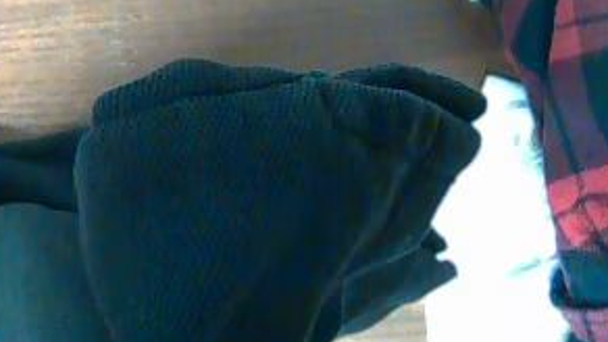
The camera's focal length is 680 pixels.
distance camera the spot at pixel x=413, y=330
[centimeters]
35.5 cm

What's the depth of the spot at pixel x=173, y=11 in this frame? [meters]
0.371 m

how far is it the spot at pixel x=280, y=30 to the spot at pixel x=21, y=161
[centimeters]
15.7 cm

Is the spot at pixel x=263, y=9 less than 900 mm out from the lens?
Yes

